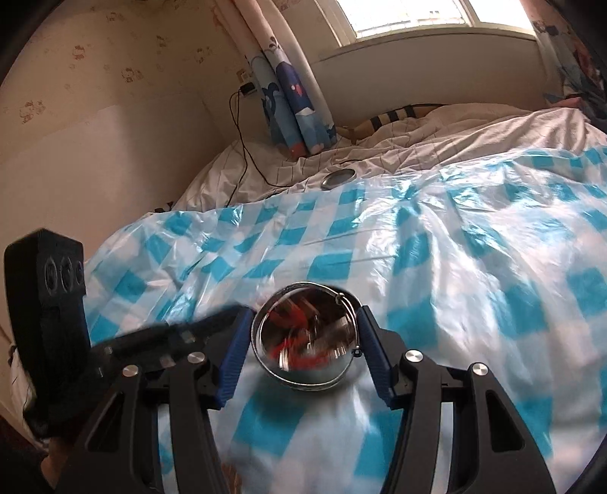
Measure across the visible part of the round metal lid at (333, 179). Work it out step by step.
True span ≈ 10.5 cm
Endpoints: (320, 185), (355, 171)
Span in pixels = √((355 - 320)² + (185 - 171)²) = 38 px
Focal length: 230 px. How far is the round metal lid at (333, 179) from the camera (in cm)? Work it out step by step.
Distance from the camera = focal length × true span / span in pixels = 230 × 10.5 / 38 = 63.6 cm
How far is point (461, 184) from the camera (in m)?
0.323
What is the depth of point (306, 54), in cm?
71.9
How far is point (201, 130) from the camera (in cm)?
96.5
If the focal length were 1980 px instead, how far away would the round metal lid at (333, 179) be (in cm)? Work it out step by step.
Distance from the camera = focal length × true span / span in pixels = 1980 × 10.5 / 38 = 547.1 cm
